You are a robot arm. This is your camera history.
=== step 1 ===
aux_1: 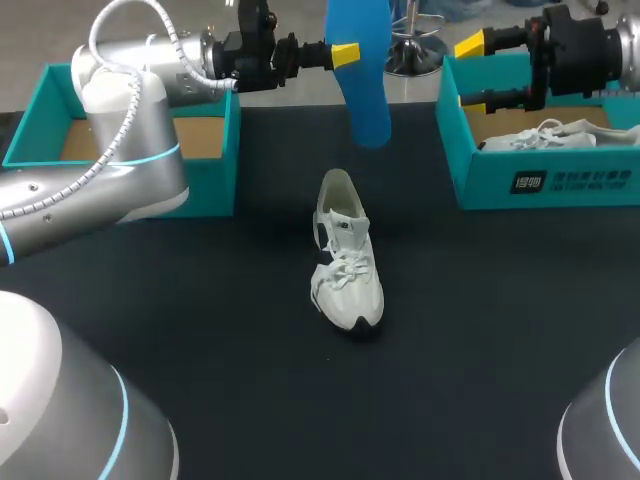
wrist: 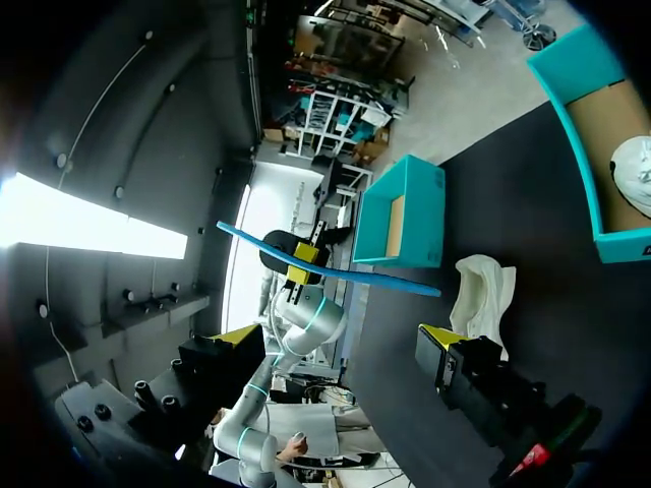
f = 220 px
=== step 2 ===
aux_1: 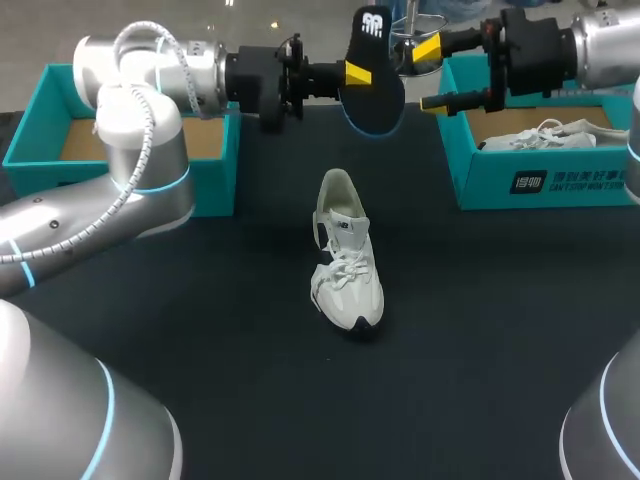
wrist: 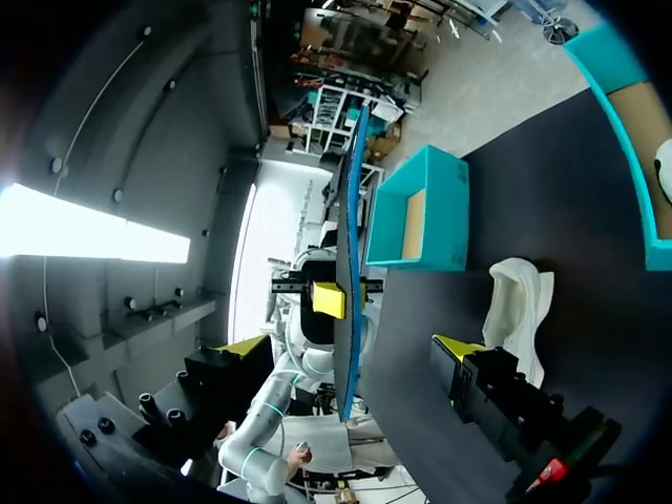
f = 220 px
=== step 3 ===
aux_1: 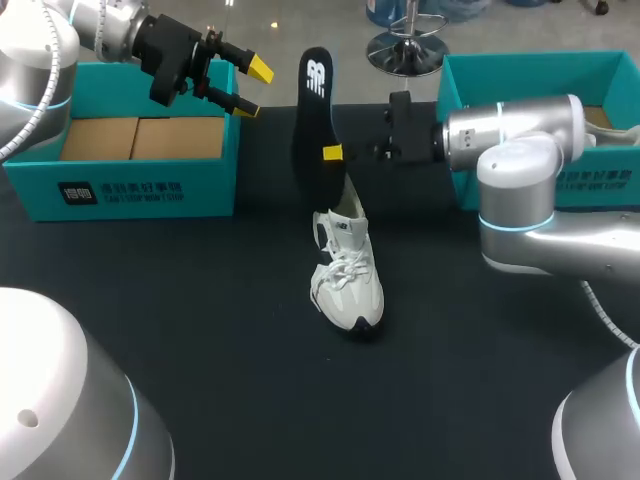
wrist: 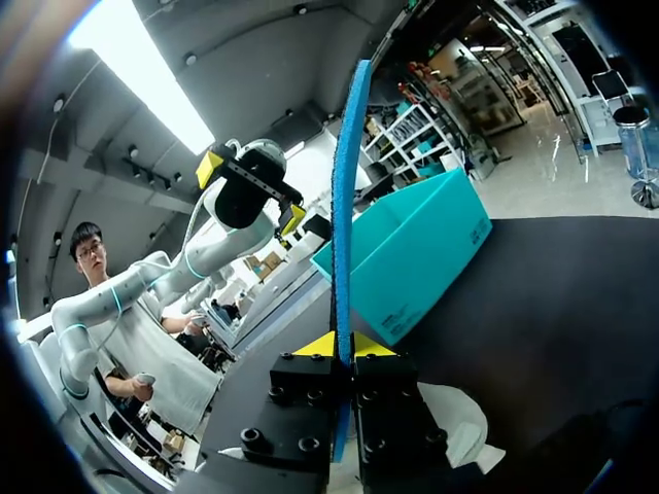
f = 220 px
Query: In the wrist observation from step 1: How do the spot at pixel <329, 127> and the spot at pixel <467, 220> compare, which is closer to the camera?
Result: spot at pixel <467, 220>
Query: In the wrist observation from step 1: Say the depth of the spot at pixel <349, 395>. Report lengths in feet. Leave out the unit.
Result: 6.2
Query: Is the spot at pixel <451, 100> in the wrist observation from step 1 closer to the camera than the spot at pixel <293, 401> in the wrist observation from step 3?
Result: No
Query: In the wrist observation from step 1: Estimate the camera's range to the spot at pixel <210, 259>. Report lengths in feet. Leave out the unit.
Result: 14.3
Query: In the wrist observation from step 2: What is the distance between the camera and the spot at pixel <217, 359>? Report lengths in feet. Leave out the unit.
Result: 0.2
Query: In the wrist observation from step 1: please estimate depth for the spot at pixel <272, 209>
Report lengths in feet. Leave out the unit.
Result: 15.7
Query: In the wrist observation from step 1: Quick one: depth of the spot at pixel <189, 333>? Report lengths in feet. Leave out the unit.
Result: 12.7
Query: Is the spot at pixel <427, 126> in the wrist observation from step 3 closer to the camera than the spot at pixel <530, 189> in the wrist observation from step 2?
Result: No
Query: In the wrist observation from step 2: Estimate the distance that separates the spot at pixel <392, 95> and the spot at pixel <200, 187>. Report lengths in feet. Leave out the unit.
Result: 12.4
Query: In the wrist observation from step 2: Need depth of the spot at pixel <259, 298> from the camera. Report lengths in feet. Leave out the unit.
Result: 14.9
